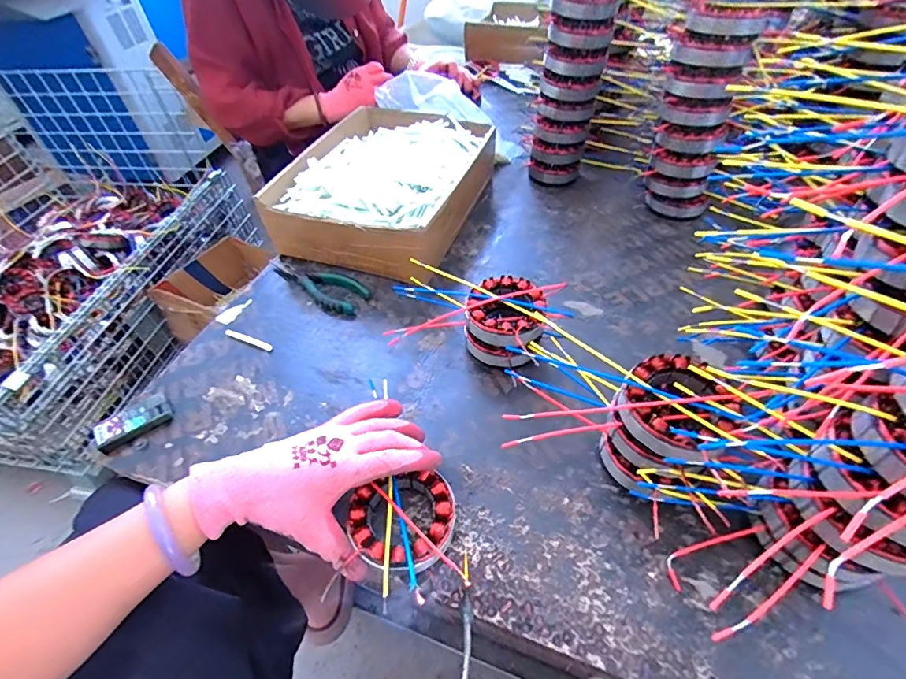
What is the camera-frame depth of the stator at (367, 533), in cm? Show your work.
Opposite edges: (345, 531), (455, 499)
Real span across the line of sight ≈ 9.4 cm
Apparent span = √((455 − 345)² + (531 − 499)²) = 115 px
Focal length ≈ 440 px
Distance = focal length × real span ÷ apparent span = 440 × 9.4 ÷ 115 = 36.0 cm
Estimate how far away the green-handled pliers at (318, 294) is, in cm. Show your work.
Opposite edges: (274, 266), (371, 298)
Real span across the line of sight ≈ 13.6 cm
Apparent span = √((371 − 274)² + (298 − 266)²) = 102 px
Distance = focal length × real span ÷ apparent span = 440 × 13.6 ÷ 102 = 58.7 cm
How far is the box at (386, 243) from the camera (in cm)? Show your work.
Opposite edges: (255, 195), (483, 194)
Real span across the line of sight ≈ 34.2 cm
Apparent span = √((483 − 255)² + (195 − 194)²) = 228 px
Distance = focal length × real span ÷ apparent span = 440 × 34.2 ÷ 228 = 66.0 cm
